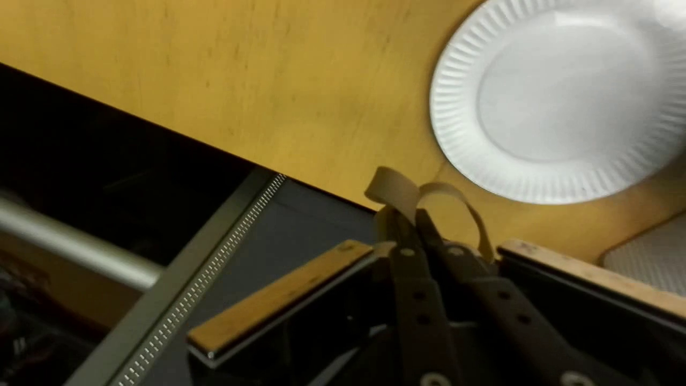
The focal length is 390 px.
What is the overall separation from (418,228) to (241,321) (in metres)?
0.08

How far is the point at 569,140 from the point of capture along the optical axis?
38.5 centimetres

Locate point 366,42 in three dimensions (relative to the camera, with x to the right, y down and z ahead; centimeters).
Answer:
(2.4, -15.2, 39.4)

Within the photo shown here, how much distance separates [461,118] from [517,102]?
2.13 inches

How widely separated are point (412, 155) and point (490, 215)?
119 mm

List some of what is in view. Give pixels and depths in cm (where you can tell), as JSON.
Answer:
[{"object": "plate", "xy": [568, 96], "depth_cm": 36.3}, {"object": "tan band", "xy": [393, 189]}, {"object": "table", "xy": [240, 81], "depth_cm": 46.7}]

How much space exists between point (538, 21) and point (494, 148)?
0.414 ft

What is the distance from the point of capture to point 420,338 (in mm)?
80

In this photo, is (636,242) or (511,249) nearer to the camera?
(511,249)

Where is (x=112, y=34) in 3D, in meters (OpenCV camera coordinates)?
(-0.284, -0.197, 0.485)

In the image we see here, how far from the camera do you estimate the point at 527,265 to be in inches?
4.63

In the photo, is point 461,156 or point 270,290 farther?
point 461,156

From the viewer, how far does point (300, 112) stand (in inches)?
18.37

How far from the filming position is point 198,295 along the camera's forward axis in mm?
458

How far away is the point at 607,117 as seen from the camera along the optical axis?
0.36 m

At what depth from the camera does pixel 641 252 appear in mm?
404

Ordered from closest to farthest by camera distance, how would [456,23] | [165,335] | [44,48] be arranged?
[456,23] < [165,335] < [44,48]

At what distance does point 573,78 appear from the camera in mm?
352
